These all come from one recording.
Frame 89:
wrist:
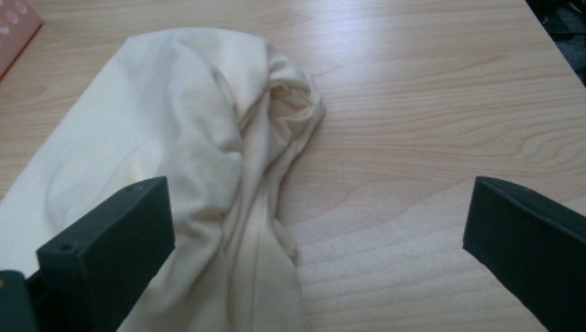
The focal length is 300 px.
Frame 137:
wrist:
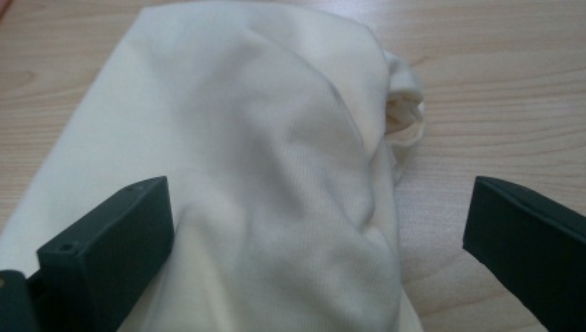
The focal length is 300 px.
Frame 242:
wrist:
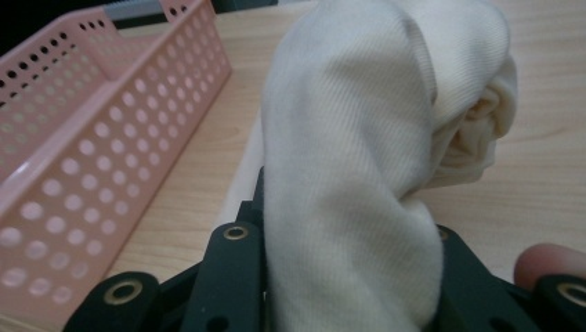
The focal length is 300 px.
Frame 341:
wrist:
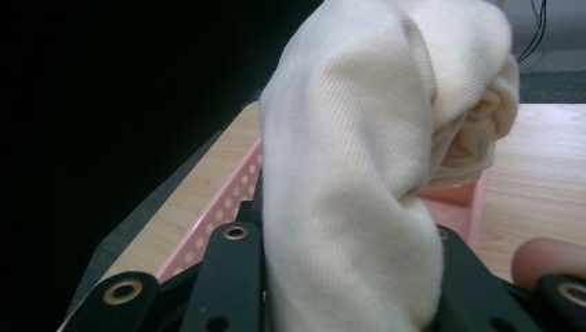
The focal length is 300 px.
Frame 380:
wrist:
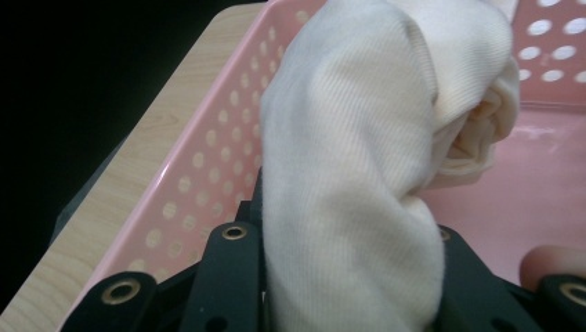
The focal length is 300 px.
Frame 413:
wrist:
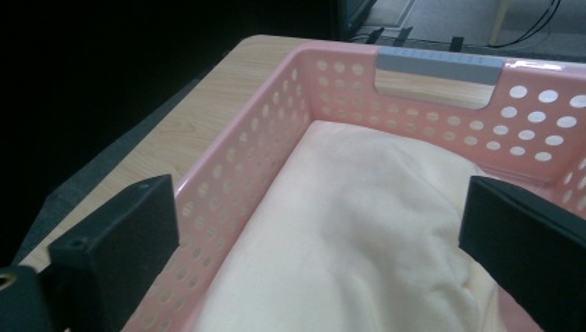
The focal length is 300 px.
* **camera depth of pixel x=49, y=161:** 974 millimetres
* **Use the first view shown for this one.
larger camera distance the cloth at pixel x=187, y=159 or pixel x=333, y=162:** Pixel x=333, y=162
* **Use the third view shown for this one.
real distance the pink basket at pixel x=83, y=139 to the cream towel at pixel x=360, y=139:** 184 millimetres
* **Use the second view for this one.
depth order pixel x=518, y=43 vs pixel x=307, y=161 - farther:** Pixel x=518, y=43
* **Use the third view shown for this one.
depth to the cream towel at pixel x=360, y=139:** 60 millimetres
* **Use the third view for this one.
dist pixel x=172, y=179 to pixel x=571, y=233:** 261 millimetres
